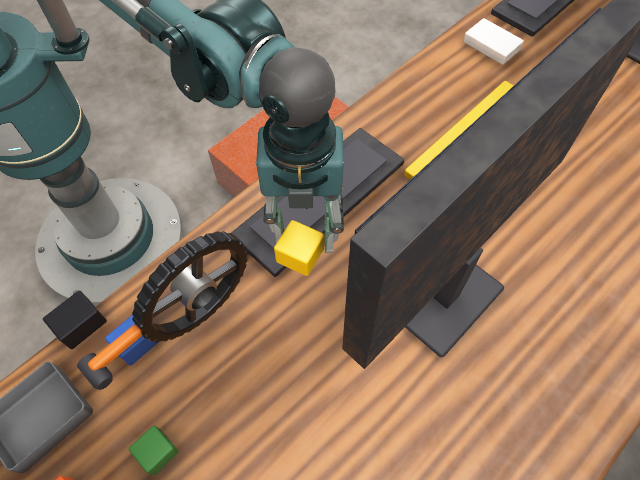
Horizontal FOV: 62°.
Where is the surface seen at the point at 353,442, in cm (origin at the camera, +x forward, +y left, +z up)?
(101.0, -6.3, -38.2)

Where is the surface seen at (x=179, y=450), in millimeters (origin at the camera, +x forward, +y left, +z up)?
(1006, 264, -395)

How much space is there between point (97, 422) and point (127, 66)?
6.761 ft

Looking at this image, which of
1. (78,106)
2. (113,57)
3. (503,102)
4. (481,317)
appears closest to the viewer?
(503,102)

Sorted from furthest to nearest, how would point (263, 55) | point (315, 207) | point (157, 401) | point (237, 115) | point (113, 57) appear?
1. point (113, 57)
2. point (237, 115)
3. point (315, 207)
4. point (157, 401)
5. point (263, 55)

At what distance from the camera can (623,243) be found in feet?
3.987

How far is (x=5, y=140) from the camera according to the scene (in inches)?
54.43

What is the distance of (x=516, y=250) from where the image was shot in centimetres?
120.9

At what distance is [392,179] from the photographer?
131.1 cm

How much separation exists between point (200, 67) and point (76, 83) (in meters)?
2.342

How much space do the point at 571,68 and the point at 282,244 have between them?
0.461m

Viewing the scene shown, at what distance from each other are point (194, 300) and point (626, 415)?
2.810 feet

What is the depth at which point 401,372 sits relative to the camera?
1075 millimetres

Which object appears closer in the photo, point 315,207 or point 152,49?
point 315,207

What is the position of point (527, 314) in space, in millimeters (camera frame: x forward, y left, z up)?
(1133, -439, -157)

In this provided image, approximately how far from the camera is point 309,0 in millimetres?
2859

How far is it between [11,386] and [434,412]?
839mm

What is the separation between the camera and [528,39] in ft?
5.096

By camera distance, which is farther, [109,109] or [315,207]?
[109,109]

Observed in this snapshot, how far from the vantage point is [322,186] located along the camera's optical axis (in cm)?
69.5

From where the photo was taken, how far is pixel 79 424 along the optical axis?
1.024 meters

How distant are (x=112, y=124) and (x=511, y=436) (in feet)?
7.001

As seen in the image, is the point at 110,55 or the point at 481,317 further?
the point at 110,55
